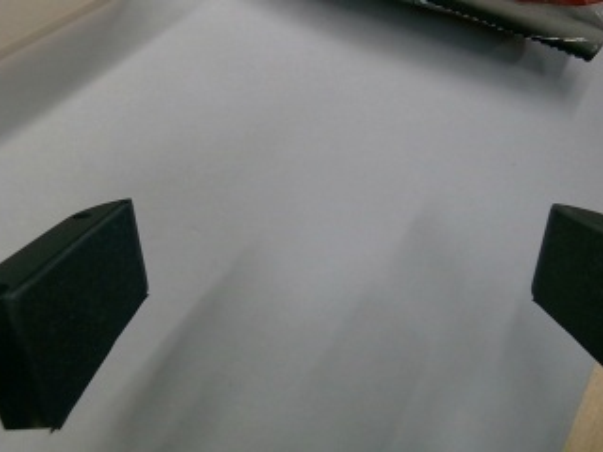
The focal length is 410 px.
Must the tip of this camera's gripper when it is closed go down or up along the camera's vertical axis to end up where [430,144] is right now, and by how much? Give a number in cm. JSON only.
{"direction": "up", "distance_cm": 3.3}

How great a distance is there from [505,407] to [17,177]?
6.74 inches

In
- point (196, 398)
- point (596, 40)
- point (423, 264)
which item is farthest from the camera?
point (596, 40)

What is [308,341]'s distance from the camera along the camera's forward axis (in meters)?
0.119

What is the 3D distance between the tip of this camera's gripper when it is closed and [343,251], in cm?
2.3

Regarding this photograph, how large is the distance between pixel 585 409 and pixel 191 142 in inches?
5.95

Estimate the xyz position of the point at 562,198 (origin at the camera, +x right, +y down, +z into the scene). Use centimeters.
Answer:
(9.5, -1.0, 14.6)

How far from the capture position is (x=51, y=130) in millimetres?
152

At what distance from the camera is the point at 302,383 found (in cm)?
11.3

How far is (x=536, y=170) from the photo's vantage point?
0.152 metres

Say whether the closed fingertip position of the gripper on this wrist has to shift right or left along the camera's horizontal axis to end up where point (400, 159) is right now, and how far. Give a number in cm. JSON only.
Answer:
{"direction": "right", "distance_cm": 2.4}

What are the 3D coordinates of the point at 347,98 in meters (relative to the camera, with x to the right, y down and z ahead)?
(0.019, -0.052, 0.165)

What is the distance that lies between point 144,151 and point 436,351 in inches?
4.71

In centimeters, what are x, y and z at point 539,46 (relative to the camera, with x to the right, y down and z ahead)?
(11.0, -8.3, 18.5)

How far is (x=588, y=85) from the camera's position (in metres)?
0.175

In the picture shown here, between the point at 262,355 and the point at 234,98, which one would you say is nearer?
the point at 262,355

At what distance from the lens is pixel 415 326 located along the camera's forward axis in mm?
122

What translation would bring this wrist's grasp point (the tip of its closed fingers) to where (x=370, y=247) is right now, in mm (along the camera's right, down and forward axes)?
(10, 5, 23)

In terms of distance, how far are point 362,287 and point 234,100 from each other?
3.53 inches

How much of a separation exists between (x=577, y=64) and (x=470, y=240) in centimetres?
11.2

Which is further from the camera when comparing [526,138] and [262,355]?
[526,138]

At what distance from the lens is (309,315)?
0.401 feet

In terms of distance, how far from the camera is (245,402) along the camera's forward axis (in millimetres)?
110

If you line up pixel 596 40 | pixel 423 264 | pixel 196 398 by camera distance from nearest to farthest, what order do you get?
pixel 196 398, pixel 423 264, pixel 596 40

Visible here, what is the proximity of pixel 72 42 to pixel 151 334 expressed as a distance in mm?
135

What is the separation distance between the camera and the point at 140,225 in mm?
135

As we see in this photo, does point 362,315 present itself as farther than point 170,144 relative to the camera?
No
